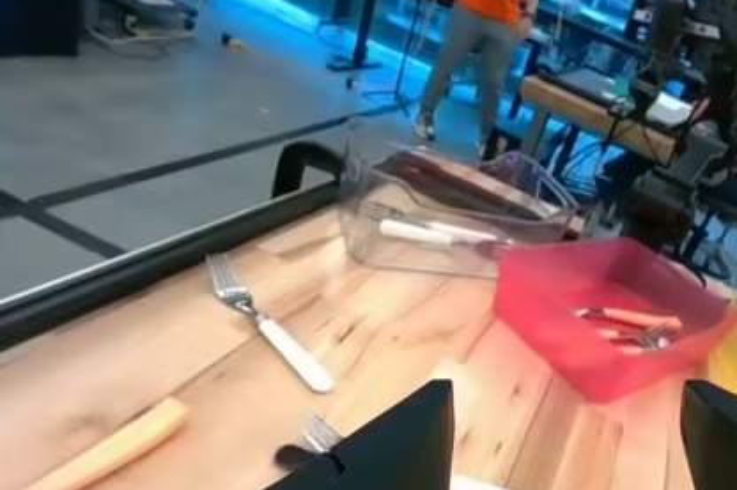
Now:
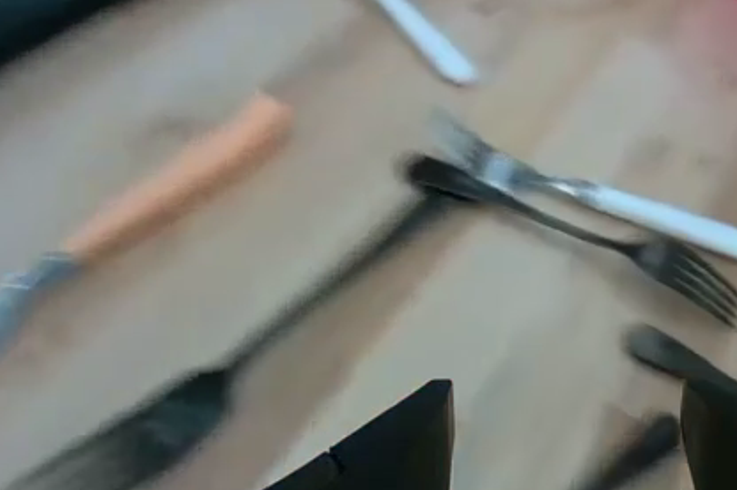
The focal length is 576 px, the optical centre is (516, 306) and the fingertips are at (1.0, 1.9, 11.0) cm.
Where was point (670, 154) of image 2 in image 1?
[473, 441]
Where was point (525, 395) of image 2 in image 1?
out of view
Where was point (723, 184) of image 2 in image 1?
[511, 463]
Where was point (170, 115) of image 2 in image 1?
[88, 414]
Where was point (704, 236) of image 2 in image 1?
out of view
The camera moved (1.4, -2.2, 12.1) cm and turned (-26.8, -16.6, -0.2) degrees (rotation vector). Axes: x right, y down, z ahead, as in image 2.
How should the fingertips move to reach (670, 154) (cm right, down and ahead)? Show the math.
In image 1: (473, 441)
Lens distortion: small
With the camera's turn undone = (473, 441) rotated by (26.8, 16.6, 0.2) degrees = (645, 165)
Parallax in x = 645 − 670 = -25 px
Pixels from centre = 645 − 516 = 129 px
Depth = (focal length × move right − pixels from centre × move ahead) ÷ parallax = (576 × 1.4 − 129 × 12.1) ÷ (-25) = (806.4 − 1560.9) ÷ (-25) = -754.5 ÷ (-25) = 30.2 cm
Right of the camera = (x − centre x) × depth ÷ focal length = (670 − 516) × 30.2 ÷ 576 = 8.1 cm
Down from the camera = (y − centre y) × depth ÷ focal length = (154 − 306) × 30.2 ÷ 576 = -8.0 cm
From the fingertips = (right, down, depth) − fingertips = (8.1, -8.0, 30.2) − (1.0, 1.9, 11.0) = (7.1, -9.9, 19.2) cm
Would the fingertips close on that exact spot? no
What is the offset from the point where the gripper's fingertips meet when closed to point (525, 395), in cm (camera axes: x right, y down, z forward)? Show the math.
In image 1: out of view, so can't triangulate
Estimated depth ≈ 22.4 cm
Right of the camera = (x − centre x) × depth ÷ focal length = (525 − 516) × 22.4 ÷ 576 = 0.3 cm
Down from the camera = (y − centre y) × depth ÷ focal length = (395 − 306) × 22.4 ÷ 576 = 3.5 cm
From the fingertips = (right, down, depth) − fingertips = (0.3, 3.5, 22.4) − (1.0, 1.9, 11.0) = (-0.7, 1.6, 11.4) cm
Would the fingertips close on that exact spot? no
